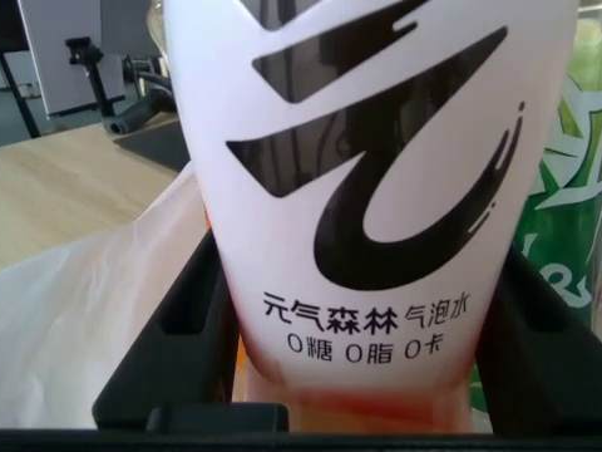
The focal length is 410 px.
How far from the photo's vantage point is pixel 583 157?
9.5 cm

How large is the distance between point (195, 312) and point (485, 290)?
59 mm

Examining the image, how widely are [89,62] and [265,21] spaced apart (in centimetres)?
101.3

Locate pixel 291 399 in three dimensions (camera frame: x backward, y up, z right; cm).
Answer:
(-8.8, -3.7, -0.2)

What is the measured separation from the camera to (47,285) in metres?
0.137

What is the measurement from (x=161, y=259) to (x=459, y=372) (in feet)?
0.422

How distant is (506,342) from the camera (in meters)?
0.079

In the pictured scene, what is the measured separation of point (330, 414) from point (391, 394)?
0.047 ft

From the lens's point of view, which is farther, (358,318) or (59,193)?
(59,193)

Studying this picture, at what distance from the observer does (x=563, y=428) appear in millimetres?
61

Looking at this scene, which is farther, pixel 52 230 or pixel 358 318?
pixel 52 230

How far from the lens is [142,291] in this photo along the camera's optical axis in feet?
0.550

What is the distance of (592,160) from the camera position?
96 mm

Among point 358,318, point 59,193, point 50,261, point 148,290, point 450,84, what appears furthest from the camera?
point 59,193

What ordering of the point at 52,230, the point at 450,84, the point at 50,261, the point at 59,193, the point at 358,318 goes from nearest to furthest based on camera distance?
the point at 450,84 → the point at 358,318 → the point at 50,261 → the point at 52,230 → the point at 59,193

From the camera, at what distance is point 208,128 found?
0.061 m

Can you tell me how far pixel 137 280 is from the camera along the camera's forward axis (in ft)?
0.548

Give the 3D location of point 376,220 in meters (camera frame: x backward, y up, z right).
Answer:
(-0.060, 0.001, 0.011)

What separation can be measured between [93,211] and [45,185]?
4.47 inches

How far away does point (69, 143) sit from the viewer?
23.11 inches

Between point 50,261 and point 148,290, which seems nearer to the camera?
point 50,261

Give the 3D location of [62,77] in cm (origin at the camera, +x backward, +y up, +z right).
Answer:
(-89.8, 31.6, -50.6)

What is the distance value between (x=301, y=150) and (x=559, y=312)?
0.206 ft
